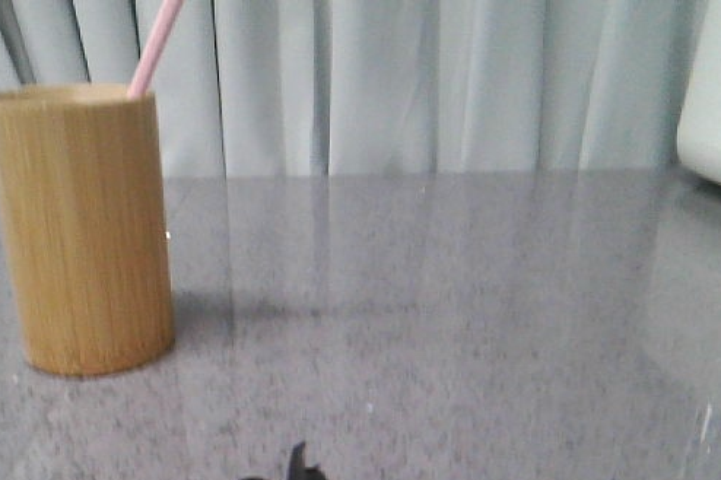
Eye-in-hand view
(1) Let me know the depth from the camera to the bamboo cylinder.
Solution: 32.0 centimeters
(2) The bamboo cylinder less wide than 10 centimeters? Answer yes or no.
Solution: yes
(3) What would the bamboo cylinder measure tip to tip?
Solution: 15.3 centimeters
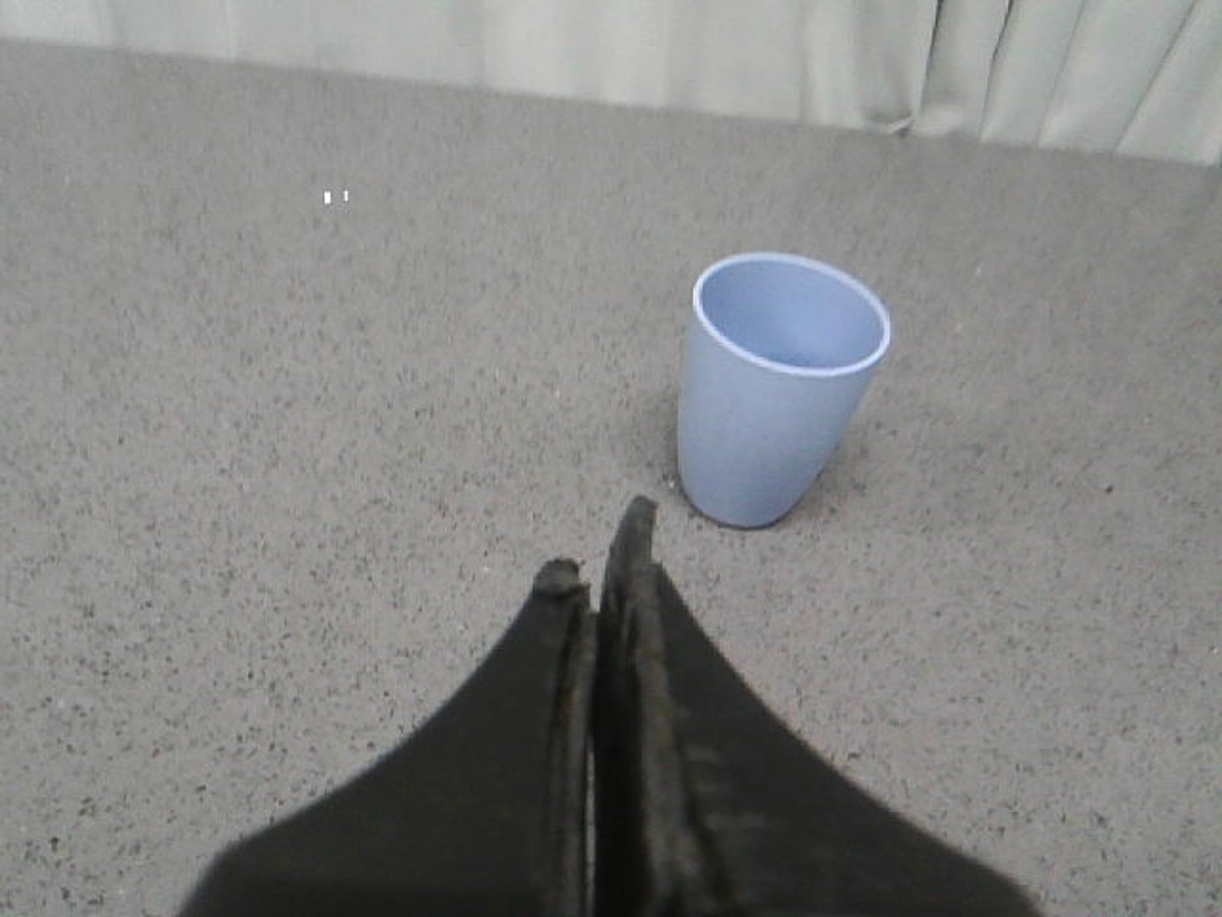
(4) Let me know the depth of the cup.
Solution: 41.4 centimeters
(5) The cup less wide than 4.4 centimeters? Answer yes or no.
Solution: no
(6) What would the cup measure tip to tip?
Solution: 11.8 centimeters
